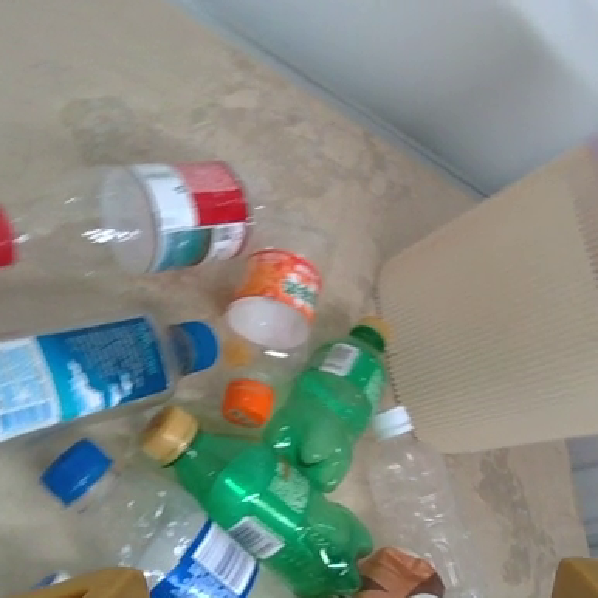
### To slide the beige bin near 541,324 toward the centre of the photo, which side of it should I push, left or right?
right

### Moving the beige bin near 541,324 away from the photo's centre by pulling: which side is the puller on, left or right?
right

